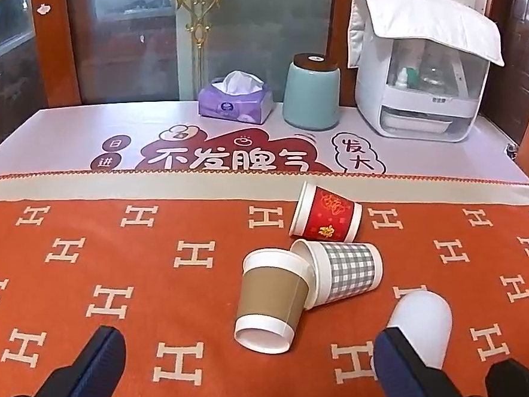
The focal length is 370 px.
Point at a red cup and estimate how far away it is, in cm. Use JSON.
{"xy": [325, 216], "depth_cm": 43.5}
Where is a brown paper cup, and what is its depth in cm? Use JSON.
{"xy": [278, 278], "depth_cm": 34.5}
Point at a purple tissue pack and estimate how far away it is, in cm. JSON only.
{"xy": [248, 108], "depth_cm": 70.8}
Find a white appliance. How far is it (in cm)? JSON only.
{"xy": [421, 51], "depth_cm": 61.0}
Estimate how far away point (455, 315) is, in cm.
38.4
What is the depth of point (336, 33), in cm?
74.0
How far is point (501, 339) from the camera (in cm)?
35.3
